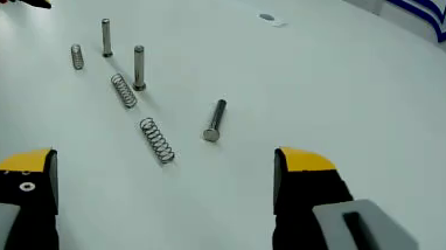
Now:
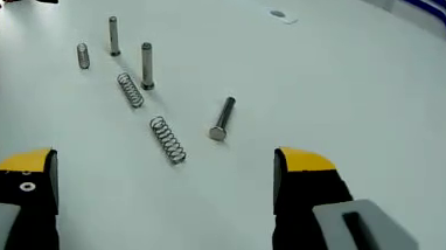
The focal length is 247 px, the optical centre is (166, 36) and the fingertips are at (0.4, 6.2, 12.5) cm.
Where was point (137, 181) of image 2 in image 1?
[131, 181]
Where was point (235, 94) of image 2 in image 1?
[227, 96]
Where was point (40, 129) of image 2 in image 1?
[34, 128]
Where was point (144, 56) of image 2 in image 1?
[136, 58]
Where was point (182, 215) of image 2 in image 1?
[176, 214]
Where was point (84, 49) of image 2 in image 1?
[78, 50]
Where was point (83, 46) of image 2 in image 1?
[77, 47]
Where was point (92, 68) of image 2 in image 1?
[86, 69]
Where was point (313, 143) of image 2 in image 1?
[309, 143]
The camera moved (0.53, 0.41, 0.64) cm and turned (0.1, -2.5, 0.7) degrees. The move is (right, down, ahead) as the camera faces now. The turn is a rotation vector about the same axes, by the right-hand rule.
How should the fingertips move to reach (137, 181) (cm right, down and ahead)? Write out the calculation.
In image 1: (131, 181)
Lens distortion: too large to triangulate
Estimated depth ~ 18.0 cm
Right of the camera ~ -2.4 cm
Down from the camera ~ 12.2 cm
From the fingertips = (right, down, depth) - fingertips = (-2.4, 12.2, 18.0) - (0.4, 6.2, 12.5) = (-2.8, 6.0, 5.5) cm
Between the fingers? no
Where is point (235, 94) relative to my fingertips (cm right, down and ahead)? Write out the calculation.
In image 1: (227, 96)
Lens distortion: small
Corrected for the turn = (227, 96) rotated by (-0.1, 2.5, -0.7) degrees = (239, 96)
Disparity in x = 239 - 235 = 4 px, too small to triangulate
Estimated depth ~ 28.9 cm
Right of the camera ~ 8.5 cm
Down from the camera ~ 7.1 cm
From the fingertips = (right, down, depth) - fingertips = (8.5, 7.1, 28.9) - (0.4, 6.2, 12.5) = (8.1, 0.9, 16.4) cm
Between the fingers? no
